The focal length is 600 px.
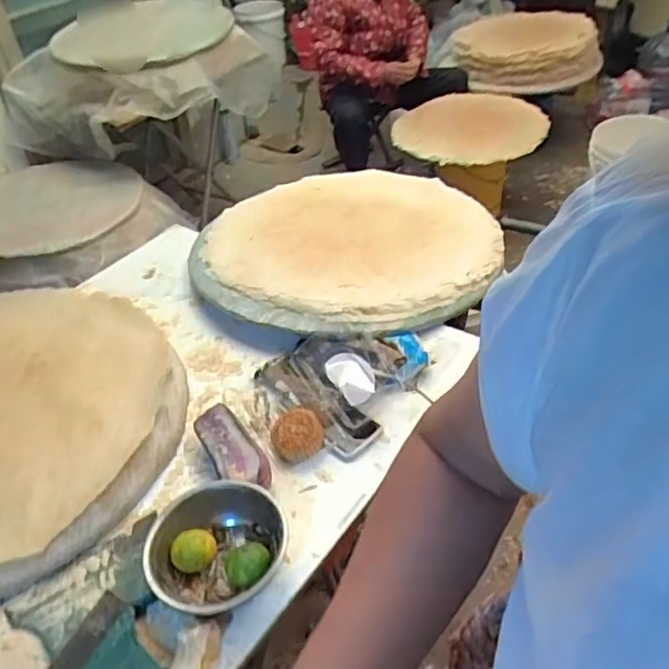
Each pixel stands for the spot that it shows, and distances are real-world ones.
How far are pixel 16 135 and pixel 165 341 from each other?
153.7 cm

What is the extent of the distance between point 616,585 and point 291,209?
1.211 m

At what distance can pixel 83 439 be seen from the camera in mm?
871

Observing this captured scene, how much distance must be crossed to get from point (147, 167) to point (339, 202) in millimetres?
1406

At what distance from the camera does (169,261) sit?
1268 mm

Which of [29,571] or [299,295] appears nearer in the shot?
[29,571]

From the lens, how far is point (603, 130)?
2185 millimetres

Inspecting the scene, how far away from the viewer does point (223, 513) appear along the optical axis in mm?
768

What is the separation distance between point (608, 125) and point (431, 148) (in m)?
0.687

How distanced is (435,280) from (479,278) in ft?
0.267

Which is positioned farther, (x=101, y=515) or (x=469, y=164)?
(x=469, y=164)

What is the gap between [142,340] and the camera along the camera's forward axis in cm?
104.9

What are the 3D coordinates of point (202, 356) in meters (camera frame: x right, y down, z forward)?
(-0.233, 0.040, 1.052)

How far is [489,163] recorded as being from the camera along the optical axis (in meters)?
2.234

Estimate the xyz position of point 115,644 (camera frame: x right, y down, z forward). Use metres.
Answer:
(-0.241, 0.341, 0.659)

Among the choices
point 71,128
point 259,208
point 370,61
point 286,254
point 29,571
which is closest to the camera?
point 29,571

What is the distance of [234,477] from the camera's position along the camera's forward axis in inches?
30.73

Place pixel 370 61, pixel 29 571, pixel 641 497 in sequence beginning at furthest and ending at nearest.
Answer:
1. pixel 370 61
2. pixel 29 571
3. pixel 641 497

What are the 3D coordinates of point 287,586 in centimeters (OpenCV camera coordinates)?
(-5.5, 29.8, 70.6)

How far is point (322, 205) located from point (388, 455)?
71.7 cm

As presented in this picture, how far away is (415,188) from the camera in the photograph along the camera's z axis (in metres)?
1.458

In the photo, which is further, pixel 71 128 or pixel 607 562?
pixel 71 128

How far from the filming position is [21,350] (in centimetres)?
107.5
